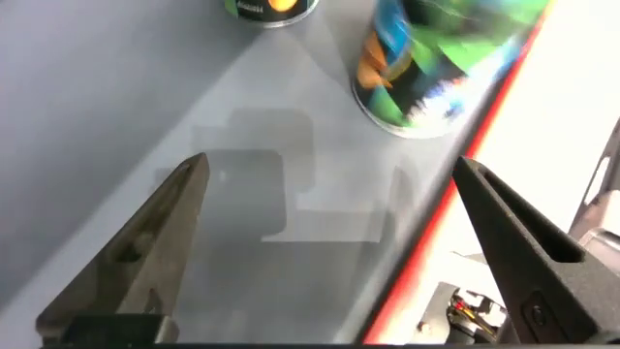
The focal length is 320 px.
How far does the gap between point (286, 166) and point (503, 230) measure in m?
0.099

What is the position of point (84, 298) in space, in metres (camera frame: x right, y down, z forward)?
(-0.049, 0.025, 0.068)

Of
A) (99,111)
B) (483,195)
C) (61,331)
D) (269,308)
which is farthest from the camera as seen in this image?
(99,111)

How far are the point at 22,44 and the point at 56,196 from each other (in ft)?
0.349

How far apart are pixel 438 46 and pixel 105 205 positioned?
0.164 m

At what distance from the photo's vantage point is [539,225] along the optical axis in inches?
3.60

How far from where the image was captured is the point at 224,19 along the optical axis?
196 millimetres

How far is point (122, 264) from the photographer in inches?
3.00

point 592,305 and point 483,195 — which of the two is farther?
point 483,195

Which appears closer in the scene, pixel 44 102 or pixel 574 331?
pixel 574 331

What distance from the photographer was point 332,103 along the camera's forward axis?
175 mm

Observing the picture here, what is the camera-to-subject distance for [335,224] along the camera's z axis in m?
0.151

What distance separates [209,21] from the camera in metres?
0.196

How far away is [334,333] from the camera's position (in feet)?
0.439

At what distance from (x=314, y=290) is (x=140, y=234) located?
3.14 inches

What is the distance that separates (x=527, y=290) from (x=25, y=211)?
208mm

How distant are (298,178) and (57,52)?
0.165 meters

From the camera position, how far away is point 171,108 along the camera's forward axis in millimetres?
174

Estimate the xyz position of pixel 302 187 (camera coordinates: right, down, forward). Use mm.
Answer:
(-4, 4, 157)

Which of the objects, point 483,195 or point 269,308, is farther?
point 269,308

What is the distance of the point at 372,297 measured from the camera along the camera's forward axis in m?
0.141

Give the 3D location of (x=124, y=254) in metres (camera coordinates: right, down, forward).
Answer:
(-0.048, 0.019, 0.081)

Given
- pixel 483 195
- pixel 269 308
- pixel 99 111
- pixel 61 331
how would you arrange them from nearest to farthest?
pixel 61 331
pixel 483 195
pixel 269 308
pixel 99 111
